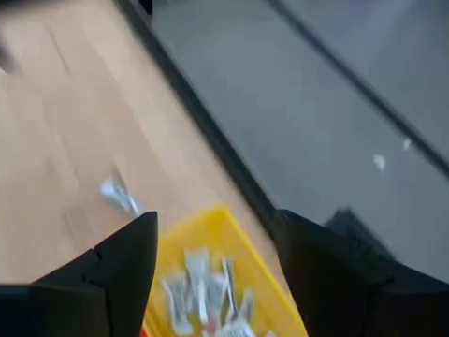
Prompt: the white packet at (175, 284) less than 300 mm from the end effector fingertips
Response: Yes.

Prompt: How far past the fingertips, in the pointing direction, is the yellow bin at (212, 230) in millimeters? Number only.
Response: 162

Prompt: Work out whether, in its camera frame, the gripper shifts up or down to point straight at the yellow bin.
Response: down

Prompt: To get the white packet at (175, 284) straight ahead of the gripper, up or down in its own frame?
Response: down

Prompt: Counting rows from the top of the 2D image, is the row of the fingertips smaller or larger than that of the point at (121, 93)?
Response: Larger.

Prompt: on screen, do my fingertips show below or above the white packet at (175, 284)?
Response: Above.

